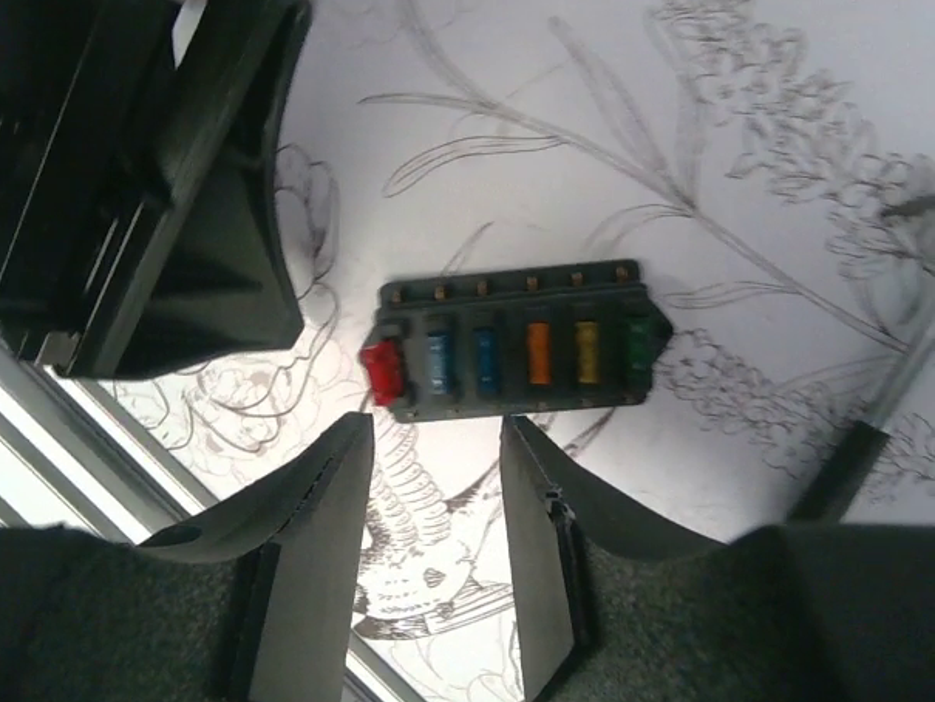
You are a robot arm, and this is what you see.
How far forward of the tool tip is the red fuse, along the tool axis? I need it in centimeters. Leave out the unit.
4
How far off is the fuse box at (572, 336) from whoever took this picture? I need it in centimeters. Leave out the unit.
20
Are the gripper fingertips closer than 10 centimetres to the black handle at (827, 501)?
no
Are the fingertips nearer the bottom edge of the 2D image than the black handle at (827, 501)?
no
